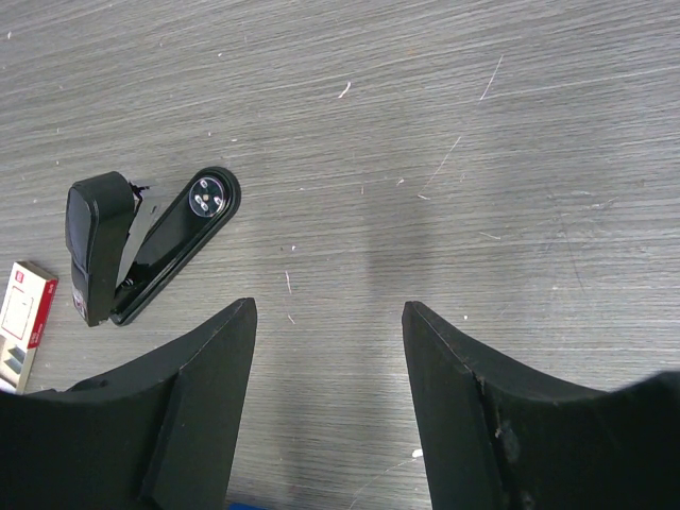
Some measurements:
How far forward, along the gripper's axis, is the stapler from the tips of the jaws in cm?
9.7cm
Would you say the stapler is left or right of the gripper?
left
